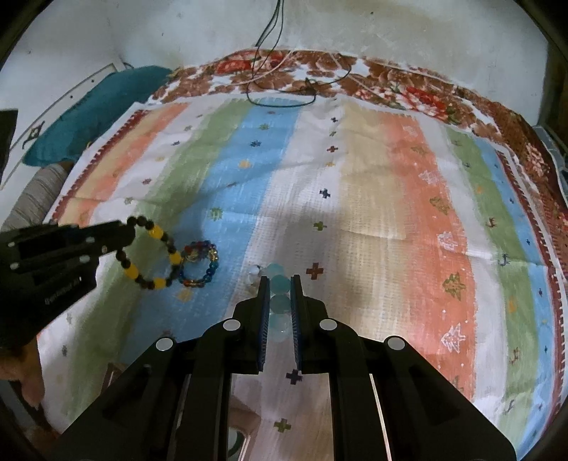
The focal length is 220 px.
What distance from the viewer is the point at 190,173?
1.156ft

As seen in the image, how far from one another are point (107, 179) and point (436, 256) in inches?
25.27

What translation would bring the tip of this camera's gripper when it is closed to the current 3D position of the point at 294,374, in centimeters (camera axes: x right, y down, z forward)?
(0.9, 10.1, 4.9)

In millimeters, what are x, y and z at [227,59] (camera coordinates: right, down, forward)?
(-228, -695, 658)

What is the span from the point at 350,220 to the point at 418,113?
1.523 feet

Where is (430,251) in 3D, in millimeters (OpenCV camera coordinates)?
(194, 26, 241)

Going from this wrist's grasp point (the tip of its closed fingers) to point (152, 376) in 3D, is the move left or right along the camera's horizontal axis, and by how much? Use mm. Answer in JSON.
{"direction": "left", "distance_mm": 42}

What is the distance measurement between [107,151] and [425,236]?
0.783 m

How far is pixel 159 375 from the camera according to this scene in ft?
0.159

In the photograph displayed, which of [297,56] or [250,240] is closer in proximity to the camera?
[250,240]

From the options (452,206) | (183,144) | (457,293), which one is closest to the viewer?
(457,293)

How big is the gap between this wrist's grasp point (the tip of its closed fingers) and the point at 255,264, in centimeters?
12.5

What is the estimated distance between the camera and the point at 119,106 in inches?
20.80

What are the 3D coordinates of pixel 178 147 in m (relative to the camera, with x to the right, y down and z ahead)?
(-0.225, -0.179, 0.403)

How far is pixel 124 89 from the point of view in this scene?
1.744 ft

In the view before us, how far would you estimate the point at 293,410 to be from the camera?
0.514ft

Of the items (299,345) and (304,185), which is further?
(304,185)

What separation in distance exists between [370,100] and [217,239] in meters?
0.548

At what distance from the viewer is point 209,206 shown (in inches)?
11.96

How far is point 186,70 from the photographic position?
67.5cm

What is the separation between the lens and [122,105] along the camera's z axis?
0.537 metres

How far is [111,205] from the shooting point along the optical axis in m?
0.321

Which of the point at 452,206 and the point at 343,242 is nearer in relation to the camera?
the point at 343,242

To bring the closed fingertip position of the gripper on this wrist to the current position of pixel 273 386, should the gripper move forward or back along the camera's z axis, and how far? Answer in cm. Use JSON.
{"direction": "forward", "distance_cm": 4.3}

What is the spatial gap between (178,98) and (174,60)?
37.7cm

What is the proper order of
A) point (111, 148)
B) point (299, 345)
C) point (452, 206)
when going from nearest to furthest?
point (299, 345)
point (452, 206)
point (111, 148)

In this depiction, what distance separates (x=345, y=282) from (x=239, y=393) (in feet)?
0.539
